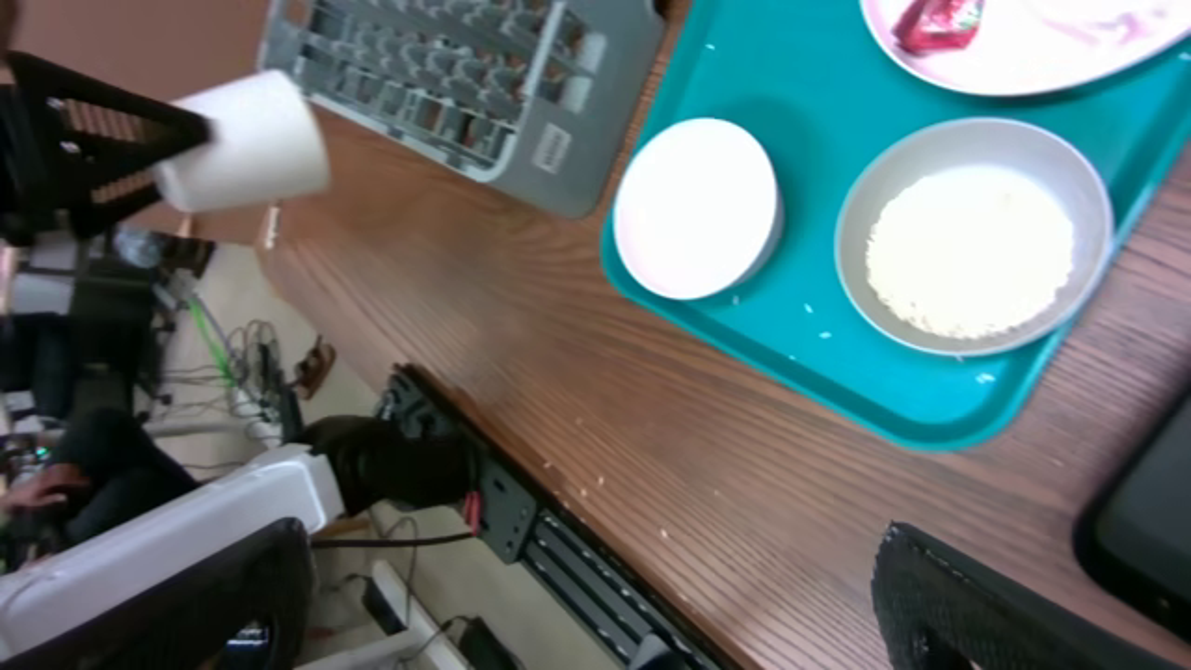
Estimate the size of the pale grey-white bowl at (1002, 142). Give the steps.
Physical size ≈ 12.1 cm
Opposite edges: (975, 118), (975, 354)
Size in pixels = 354 − 118 = 236 px
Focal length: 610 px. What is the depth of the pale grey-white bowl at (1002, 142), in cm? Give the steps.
Distance from the camera = focal length × physical size ÷ size in pixels = 610 × 12.1 ÷ 236 = 31.3 cm
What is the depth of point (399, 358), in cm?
67.6
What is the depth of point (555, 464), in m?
0.524
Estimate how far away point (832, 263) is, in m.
0.386
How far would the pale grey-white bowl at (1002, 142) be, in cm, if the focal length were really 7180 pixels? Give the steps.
Distance from the camera = focal length × physical size ÷ size in pixels = 7180 × 12.1 ÷ 236 = 368.1 cm
